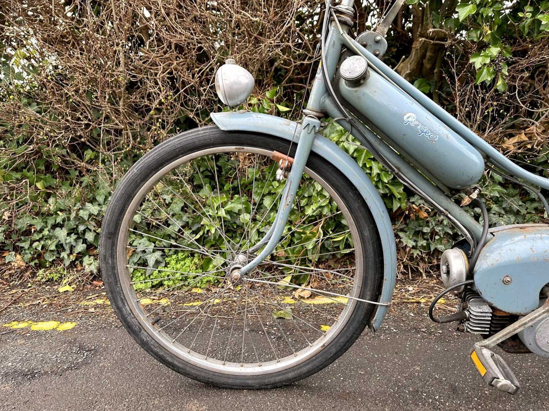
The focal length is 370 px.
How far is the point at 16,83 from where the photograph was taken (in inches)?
99.7

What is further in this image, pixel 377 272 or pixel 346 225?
pixel 346 225

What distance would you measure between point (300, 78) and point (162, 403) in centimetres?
222

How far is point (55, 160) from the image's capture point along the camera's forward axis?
8.74ft

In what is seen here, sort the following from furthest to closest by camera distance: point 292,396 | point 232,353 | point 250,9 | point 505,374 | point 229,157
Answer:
1. point 229,157
2. point 250,9
3. point 232,353
4. point 292,396
5. point 505,374

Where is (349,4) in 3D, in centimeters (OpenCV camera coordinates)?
(28, -74, 134)

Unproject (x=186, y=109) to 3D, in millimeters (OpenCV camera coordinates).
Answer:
(-620, -677, 2574)

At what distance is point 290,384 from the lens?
1646 millimetres

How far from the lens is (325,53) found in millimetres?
1355

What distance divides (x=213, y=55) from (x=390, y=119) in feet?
5.17

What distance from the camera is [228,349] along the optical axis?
6.23 ft

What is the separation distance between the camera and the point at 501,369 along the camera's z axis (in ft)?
4.37

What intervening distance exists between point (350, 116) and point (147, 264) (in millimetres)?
1908

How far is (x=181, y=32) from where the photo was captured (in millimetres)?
2340

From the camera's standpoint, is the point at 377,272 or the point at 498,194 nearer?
the point at 377,272

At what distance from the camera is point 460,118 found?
8.05ft

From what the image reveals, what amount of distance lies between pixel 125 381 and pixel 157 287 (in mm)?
917

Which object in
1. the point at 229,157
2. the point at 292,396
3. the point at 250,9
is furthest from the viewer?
the point at 229,157

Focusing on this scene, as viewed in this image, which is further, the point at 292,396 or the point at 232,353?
the point at 232,353

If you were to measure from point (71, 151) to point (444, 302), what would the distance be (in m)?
2.89

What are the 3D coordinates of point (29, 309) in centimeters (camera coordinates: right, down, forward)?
(-158, 67, 235)

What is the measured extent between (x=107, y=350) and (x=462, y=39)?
2.73 meters

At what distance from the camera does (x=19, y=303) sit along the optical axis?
2.43m
